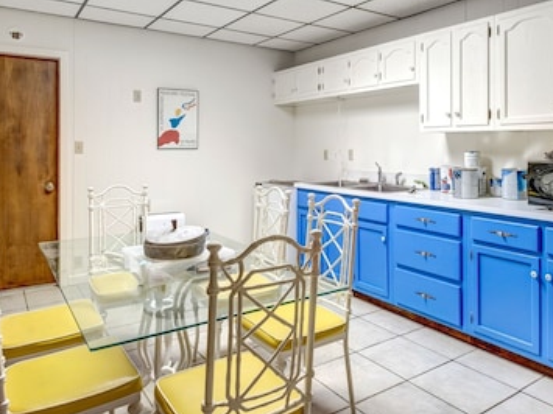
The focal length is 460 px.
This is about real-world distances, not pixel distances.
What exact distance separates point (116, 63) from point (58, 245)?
2011 millimetres

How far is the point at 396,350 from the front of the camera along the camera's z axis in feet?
9.94

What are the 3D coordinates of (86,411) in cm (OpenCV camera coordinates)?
(-66, 70, 171)

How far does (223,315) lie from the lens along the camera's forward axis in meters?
1.76

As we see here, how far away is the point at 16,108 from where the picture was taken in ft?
12.9

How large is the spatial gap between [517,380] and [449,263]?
0.77m

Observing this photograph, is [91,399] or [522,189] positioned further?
[522,189]

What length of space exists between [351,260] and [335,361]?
88cm

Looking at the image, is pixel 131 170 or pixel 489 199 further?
pixel 131 170

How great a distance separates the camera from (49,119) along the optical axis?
4.07m

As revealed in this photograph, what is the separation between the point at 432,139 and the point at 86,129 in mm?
3069

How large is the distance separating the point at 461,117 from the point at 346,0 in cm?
126

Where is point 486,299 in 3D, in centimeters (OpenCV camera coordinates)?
(133, 57, 296)

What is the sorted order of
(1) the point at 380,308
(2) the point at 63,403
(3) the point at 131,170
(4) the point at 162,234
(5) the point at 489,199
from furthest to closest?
(3) the point at 131,170 → (1) the point at 380,308 → (5) the point at 489,199 → (4) the point at 162,234 → (2) the point at 63,403

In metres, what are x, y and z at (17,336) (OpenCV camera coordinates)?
(-1.14, 0.56, 2.15)

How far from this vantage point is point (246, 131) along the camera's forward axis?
5.13m

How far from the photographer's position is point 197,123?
4.78m

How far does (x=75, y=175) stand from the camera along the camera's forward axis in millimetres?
4198

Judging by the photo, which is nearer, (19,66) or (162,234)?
(162,234)

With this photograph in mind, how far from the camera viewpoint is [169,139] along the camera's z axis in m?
4.64

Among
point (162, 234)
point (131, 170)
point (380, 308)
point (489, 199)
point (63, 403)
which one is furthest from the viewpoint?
point (131, 170)

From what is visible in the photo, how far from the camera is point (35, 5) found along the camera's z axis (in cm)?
366

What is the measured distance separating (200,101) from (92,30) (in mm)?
1211
